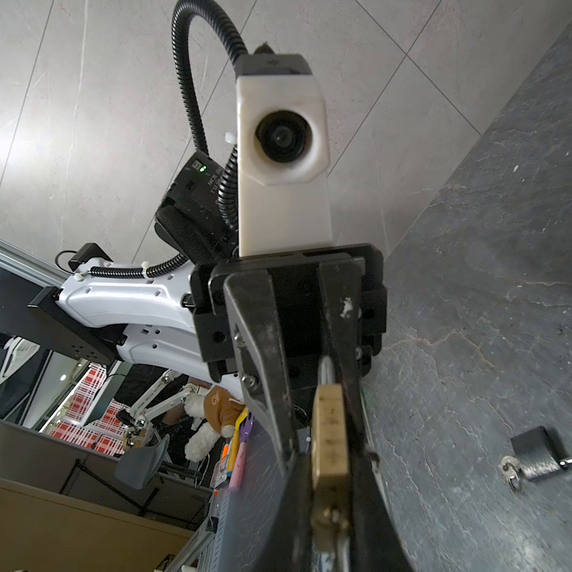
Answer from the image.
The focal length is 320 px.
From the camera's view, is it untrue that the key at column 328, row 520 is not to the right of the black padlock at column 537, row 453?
no
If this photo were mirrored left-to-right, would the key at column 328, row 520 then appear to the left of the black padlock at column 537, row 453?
no
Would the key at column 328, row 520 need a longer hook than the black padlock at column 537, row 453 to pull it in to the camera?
no
